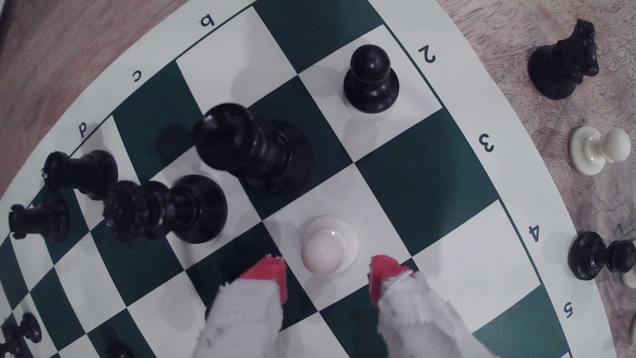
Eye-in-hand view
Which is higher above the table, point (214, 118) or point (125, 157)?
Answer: point (214, 118)
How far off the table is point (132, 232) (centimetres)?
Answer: 5.1
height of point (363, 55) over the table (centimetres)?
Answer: 3.0
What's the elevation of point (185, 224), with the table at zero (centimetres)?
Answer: 1.9
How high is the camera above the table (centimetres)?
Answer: 13.8
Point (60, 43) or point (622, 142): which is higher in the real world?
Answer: point (622, 142)
